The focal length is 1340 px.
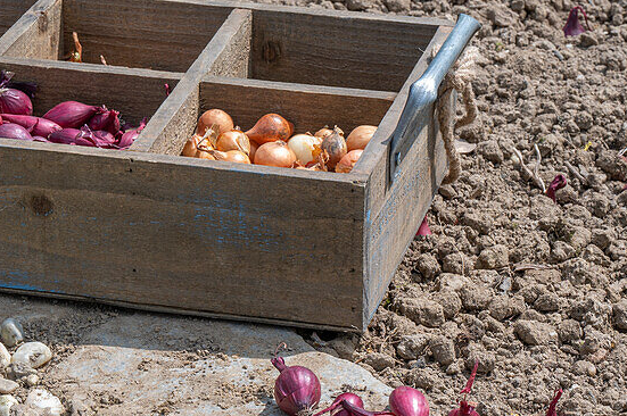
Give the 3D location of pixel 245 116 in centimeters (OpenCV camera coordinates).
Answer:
(-19, -26, 372)

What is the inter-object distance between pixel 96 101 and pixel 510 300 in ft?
4.23

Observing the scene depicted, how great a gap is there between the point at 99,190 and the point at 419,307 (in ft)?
2.94

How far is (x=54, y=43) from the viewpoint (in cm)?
410

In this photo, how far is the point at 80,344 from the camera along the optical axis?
3.29 meters

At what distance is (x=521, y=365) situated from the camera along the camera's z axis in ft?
11.0

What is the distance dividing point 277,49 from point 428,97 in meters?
1.02

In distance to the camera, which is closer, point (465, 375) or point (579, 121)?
point (465, 375)

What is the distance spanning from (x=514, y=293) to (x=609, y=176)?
2.38ft

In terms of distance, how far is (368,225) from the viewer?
3170 mm

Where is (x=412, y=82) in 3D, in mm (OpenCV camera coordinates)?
(266, -339, 3608)

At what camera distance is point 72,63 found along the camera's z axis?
3844 millimetres

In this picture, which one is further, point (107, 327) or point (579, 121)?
point (579, 121)

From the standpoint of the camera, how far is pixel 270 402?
3104 millimetres

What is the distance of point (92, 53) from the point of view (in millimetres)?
4180

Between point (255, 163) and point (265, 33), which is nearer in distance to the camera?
point (255, 163)

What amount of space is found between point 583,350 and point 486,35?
1839 mm

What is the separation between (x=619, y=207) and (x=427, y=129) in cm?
73

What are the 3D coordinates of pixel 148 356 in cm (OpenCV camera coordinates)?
(-40, 36, 325)

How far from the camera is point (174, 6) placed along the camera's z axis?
159 inches

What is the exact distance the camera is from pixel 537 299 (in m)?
3.60
